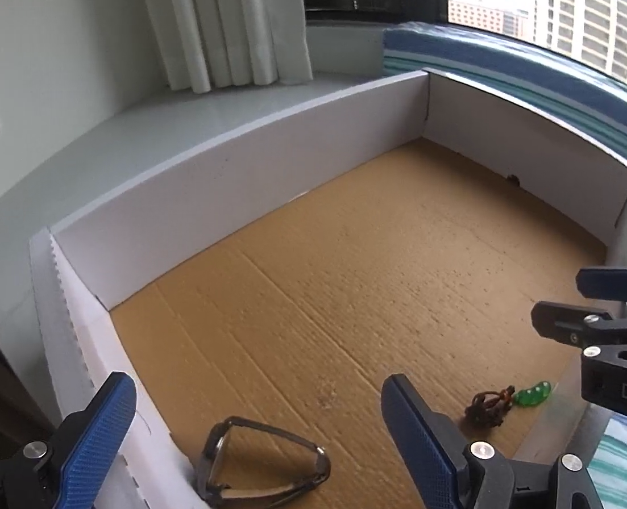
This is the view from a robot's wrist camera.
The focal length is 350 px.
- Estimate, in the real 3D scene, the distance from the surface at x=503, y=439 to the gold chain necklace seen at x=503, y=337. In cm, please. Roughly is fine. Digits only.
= not in the image
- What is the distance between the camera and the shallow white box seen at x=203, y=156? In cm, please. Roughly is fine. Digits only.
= 24
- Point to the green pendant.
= x=535, y=395
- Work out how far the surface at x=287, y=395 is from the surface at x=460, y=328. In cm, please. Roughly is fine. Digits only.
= 13
